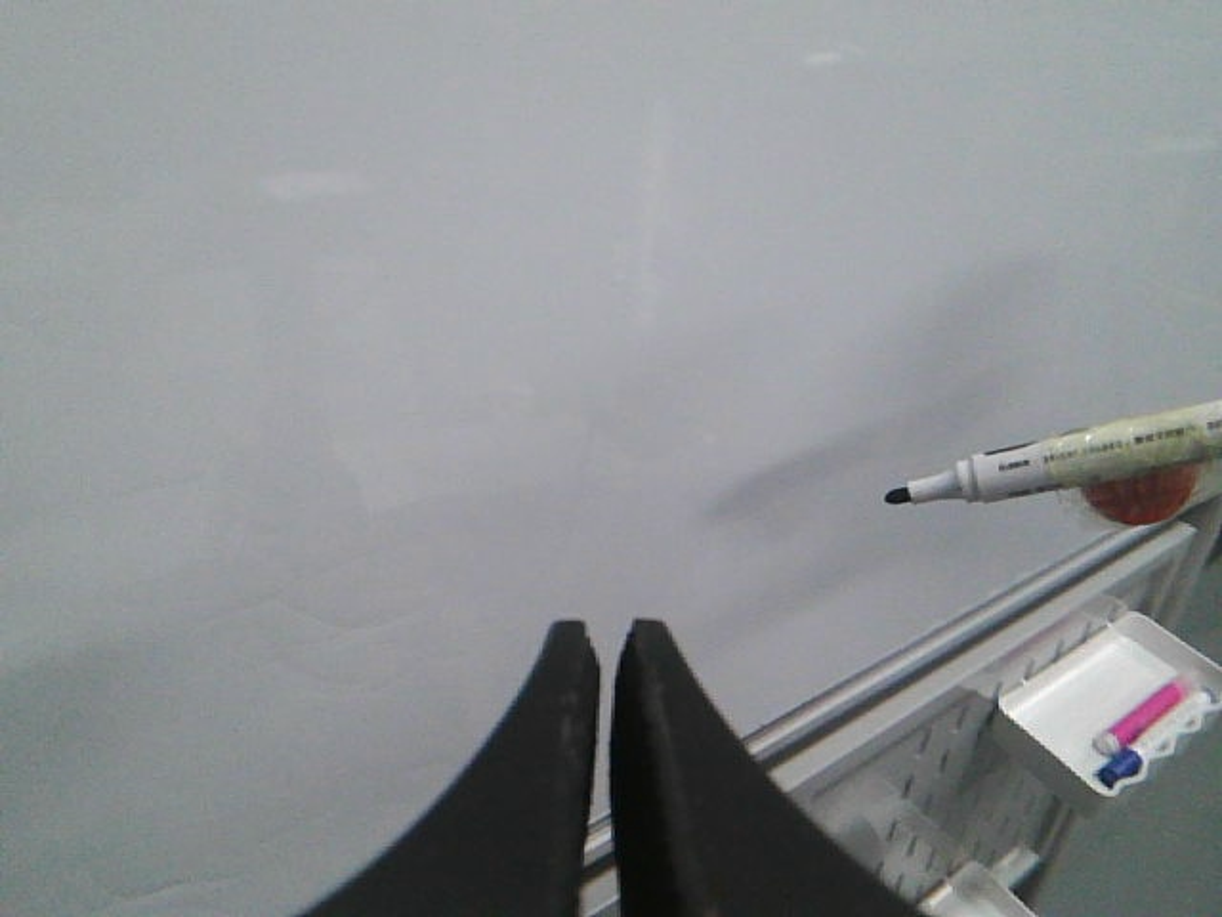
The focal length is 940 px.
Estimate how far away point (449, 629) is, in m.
0.276
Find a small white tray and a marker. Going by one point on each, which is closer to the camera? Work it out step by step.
Small white tray: pixel (1051, 717), depth ≈ 64.6 cm
Marker: pixel (1131, 447), depth ≈ 25.3 cm
Compare the depths: 25.3 < 64.6
Answer: marker
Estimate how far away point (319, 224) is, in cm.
19.8
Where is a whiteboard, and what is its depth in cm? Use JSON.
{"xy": [440, 329], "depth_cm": 22.6}
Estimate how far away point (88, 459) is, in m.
0.192
